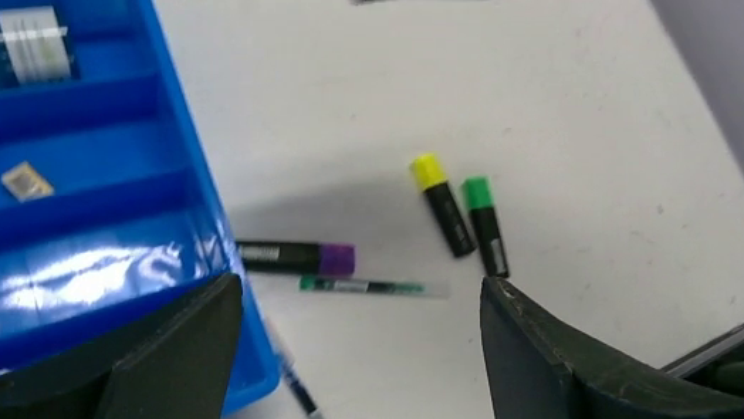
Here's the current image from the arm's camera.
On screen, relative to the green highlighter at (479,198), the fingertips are lower.
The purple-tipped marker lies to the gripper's left.
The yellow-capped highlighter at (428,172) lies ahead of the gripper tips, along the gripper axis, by 30 cm.
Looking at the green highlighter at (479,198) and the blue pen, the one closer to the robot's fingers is the blue pen.
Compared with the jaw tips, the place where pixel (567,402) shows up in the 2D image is lower.
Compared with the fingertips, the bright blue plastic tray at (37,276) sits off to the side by 25 cm left.
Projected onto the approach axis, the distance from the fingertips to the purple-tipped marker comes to 19 cm.
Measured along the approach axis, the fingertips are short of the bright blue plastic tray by 14 cm.
